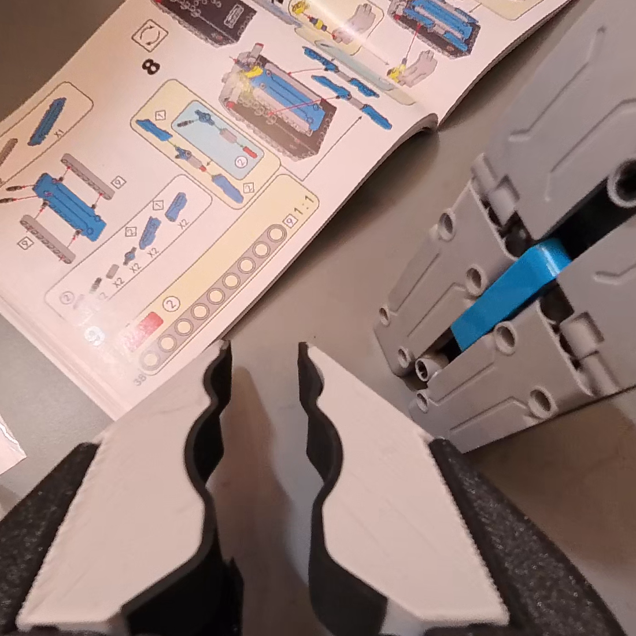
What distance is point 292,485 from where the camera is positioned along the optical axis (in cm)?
14.6

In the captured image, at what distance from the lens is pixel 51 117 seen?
7.53 inches

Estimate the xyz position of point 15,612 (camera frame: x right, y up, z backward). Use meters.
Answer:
(-0.041, -0.040, -0.054)

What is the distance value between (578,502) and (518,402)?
75 mm

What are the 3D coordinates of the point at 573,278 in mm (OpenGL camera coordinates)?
(46, 6, -93)

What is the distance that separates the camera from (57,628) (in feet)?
0.172

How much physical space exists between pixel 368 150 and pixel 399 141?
0.014 metres

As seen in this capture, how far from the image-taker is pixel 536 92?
0.095m

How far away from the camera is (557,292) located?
9.9 cm

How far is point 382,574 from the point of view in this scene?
64mm

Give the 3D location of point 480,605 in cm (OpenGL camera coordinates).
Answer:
(2.2, -4.0, -6.1)

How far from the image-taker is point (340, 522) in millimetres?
73

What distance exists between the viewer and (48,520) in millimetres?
68

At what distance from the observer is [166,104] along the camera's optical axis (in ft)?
0.637
